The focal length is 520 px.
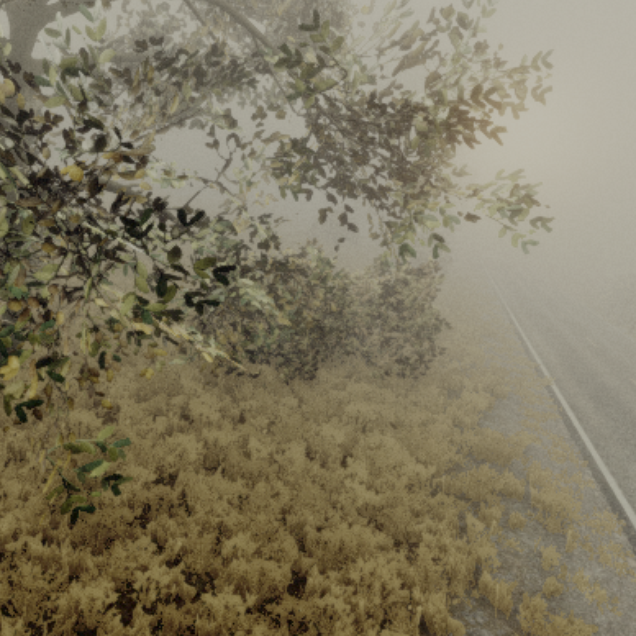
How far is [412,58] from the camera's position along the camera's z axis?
8769mm

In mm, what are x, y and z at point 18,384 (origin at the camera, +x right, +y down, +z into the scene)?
(-2275, 496, 3957)

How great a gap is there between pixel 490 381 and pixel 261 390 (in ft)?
27.2

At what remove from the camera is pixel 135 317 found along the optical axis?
5581 mm

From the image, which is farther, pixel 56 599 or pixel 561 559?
pixel 561 559

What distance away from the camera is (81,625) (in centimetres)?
584

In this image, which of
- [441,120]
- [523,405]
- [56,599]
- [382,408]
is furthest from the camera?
[523,405]

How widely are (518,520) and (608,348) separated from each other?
67.6 ft

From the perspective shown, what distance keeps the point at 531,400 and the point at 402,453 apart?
788 centimetres

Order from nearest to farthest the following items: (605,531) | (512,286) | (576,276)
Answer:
(605,531) < (512,286) < (576,276)

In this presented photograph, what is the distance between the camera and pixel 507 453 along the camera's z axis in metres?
11.9

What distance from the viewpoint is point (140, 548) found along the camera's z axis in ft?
22.2

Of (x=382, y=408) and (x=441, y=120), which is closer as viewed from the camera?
(x=441, y=120)

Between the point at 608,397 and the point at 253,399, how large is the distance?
43.3 ft

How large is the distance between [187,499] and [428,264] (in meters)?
9.67

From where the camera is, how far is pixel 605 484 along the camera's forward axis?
11.9 metres

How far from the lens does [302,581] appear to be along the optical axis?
7372 millimetres

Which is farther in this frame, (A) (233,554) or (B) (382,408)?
(B) (382,408)

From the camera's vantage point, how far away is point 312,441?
1064cm

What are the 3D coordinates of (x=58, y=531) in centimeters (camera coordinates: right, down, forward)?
(-331, 270, 678)

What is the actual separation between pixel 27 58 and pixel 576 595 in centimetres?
1231

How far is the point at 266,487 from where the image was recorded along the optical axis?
315 inches
